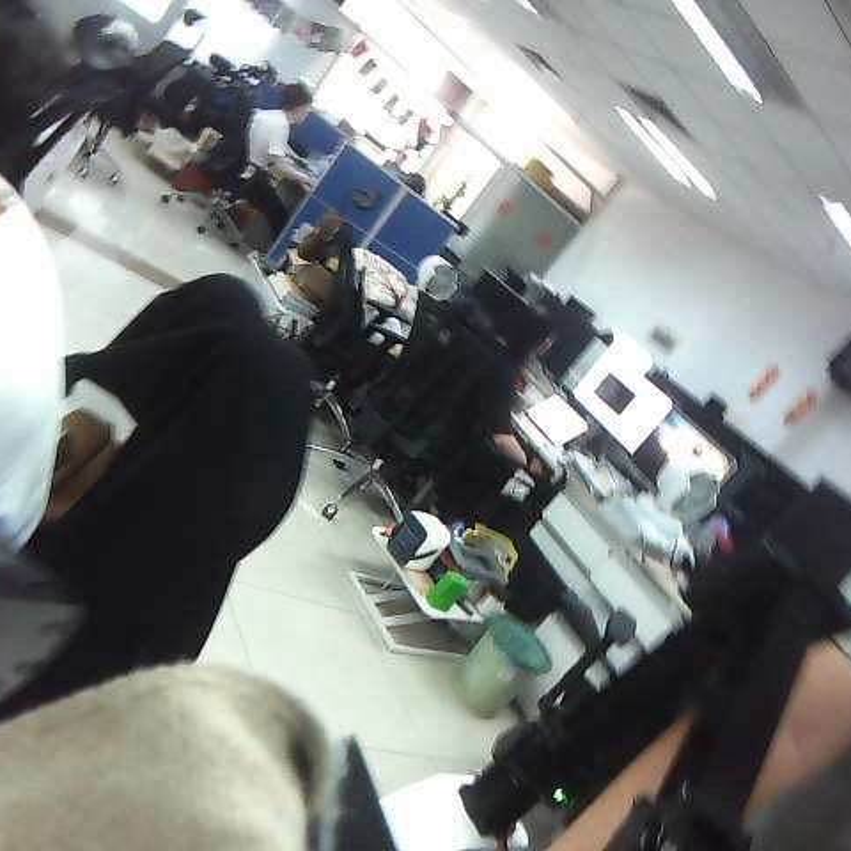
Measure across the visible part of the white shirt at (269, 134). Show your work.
Actual size ≈ 39.7 cm
Endpoints: (269, 110), (269, 165)
Size in pixels = 165 - 110 = 55 px
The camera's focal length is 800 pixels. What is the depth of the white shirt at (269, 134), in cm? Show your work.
Distance from the camera = focal length * actual size / size in pixels = 800 * 39.7 / 55 = 577.5 cm
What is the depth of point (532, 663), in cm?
289.1
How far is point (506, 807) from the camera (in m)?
0.818
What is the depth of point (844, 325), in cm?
656.6
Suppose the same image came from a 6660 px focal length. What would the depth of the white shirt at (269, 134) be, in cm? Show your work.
Distance from the camera = focal length * actual size / size in pixels = 6660 * 39.7 / 55 = 4807.3 cm
